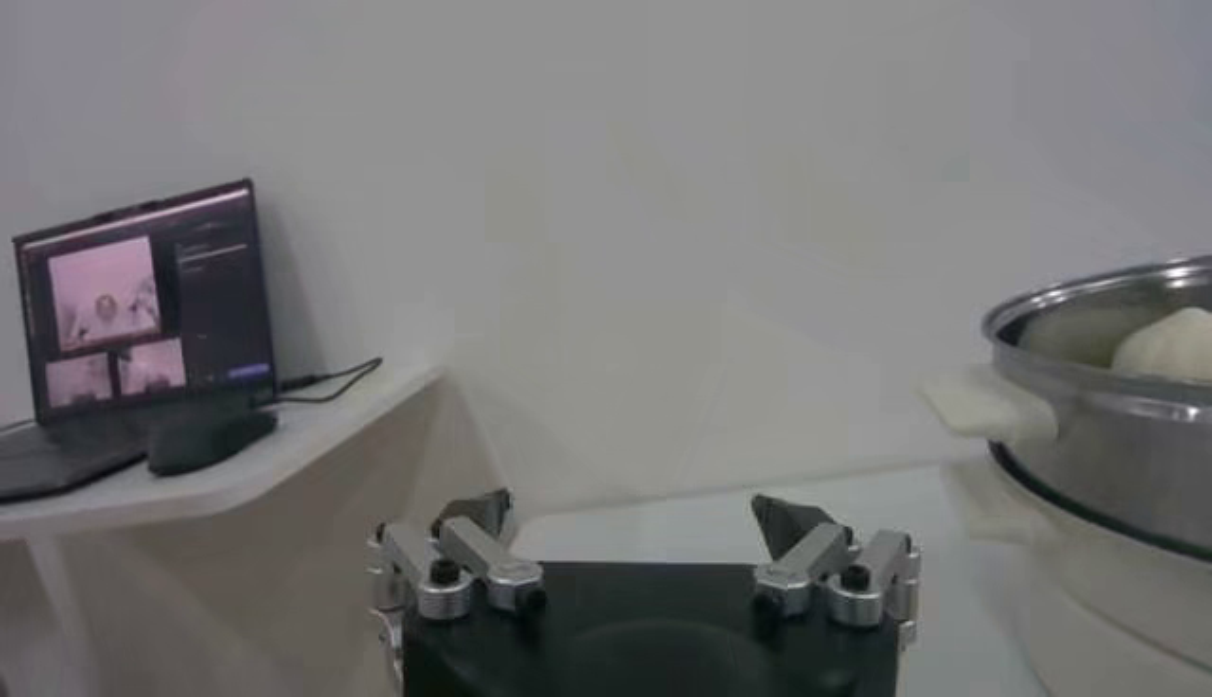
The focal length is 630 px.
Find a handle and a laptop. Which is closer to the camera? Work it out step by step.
Handle: at (981, 406), depth ≈ 32.1 cm
Laptop: at (144, 305), depth ≈ 73.8 cm
Comparison: 32.1 < 73.8
Answer: handle
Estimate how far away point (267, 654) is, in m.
0.876
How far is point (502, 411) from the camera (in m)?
0.742
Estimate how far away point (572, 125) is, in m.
0.667
